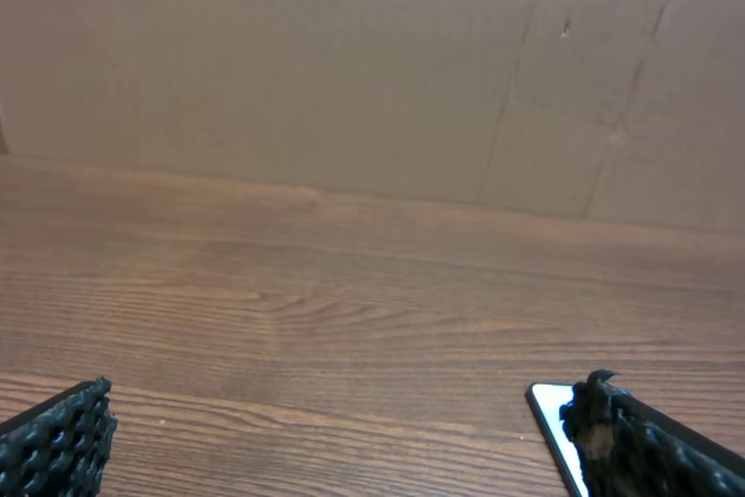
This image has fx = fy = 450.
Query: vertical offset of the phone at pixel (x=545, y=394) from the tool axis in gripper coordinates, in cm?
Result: 16.2 cm down
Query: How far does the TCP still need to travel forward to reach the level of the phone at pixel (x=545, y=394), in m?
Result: approx. 0.170 m
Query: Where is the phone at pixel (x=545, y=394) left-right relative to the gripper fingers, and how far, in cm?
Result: 15.6 cm right
